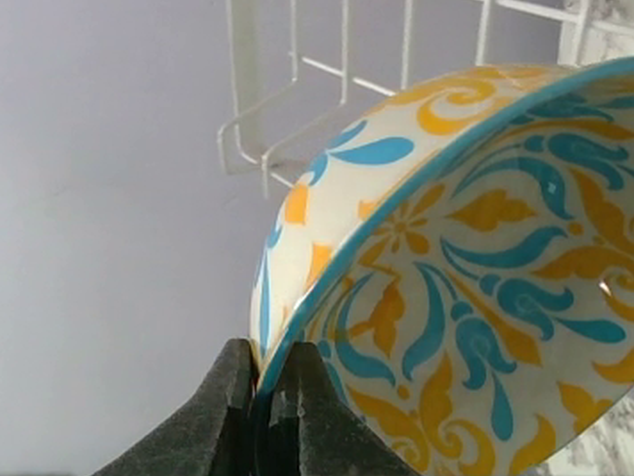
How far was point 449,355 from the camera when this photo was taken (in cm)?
18.9

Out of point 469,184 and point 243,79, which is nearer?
point 469,184

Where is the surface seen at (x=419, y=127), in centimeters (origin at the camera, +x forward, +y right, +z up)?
(11.5, 1.7, 1.8)

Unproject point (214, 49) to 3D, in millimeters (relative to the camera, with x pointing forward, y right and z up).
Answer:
(551, -80, 147)

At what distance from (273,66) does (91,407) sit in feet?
1.175

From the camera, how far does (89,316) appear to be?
62.5 centimetres

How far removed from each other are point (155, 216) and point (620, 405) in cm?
38.7

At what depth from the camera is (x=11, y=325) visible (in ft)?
2.075

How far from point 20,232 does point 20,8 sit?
186 millimetres

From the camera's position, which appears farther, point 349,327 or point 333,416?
point 349,327

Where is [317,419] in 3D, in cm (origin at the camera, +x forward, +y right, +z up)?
(9.7, 0.0, -2.5)

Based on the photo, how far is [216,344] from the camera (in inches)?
24.75

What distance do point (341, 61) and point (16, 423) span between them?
1.497ft

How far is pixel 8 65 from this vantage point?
22.09 inches

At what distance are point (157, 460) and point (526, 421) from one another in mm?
130

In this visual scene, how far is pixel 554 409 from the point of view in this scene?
0.615ft

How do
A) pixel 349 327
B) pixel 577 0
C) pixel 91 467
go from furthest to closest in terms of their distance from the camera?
1. pixel 91 467
2. pixel 577 0
3. pixel 349 327

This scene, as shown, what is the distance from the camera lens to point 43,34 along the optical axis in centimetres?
55.3

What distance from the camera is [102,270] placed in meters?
0.612

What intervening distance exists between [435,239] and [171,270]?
1.489 feet

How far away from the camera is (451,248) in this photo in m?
0.187

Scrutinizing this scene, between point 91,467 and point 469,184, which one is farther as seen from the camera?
point 91,467

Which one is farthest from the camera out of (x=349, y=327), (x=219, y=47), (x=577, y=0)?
(x=219, y=47)
